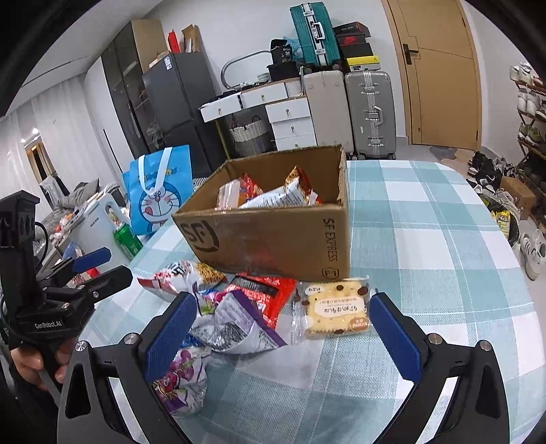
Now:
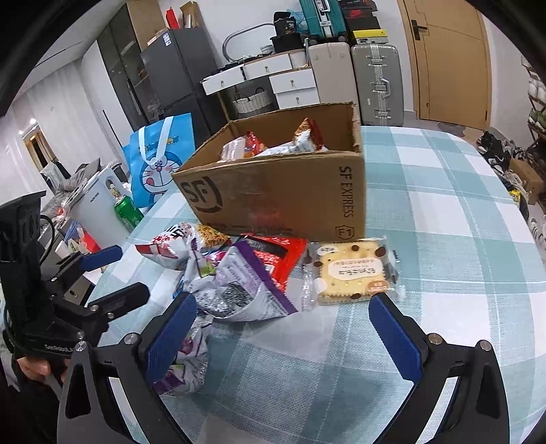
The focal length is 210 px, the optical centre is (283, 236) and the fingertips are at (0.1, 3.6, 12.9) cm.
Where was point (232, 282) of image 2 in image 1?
[229, 321]
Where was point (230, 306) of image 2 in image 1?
[227, 341]
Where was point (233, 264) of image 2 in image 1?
[229, 307]
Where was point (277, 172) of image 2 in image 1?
[269, 222]
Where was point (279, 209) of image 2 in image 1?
[271, 253]
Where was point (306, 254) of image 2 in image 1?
[295, 293]
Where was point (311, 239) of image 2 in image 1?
[300, 279]
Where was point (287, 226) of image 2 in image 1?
[278, 267]
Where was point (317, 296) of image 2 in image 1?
[305, 331]
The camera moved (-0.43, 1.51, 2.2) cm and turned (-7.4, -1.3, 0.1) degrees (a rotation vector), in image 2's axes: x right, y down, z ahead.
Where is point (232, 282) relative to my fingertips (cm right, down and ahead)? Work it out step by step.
In image 1: (229, 321)
Lens distortion: small
Corrected for the turn = (229, 321) rotated by (7.4, 1.3, -0.1) degrees = (236, 291)
Shift in y = 291 - 282 = 9 px, too small to triangulate
Depth by eye: about 12.8 cm
Right of the camera = (x - centre x) * depth / focal length = (232 - 283) * 12.8 / 210 = -3.1 cm
Down from the camera = (y - centre y) * depth / focal length = (282 - 236) * 12.8 / 210 = 2.8 cm
From the fingertips = (right, down, depth) - fingertips = (-3.1, 2.8, 12.8) - (0.1, 3.6, 12.9) = (-3.2, -0.8, -0.1) cm
Would closing now pinch that exact spot? maybe
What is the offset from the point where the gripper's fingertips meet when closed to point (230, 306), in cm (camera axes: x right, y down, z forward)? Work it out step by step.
In image 1: (227, 341)
Lens distortion: too large to triangulate
Depth by eye: about 13.4 cm
Right of the camera: about -3.6 cm
Down from the camera: about 4.8 cm
From the fingertips = (right, down, depth) - fingertips = (-3.6, 4.8, 13.4) - (0.1, 3.6, 12.9) = (-3.7, 1.2, 0.5) cm
Would closing now pinch that exact spot? maybe
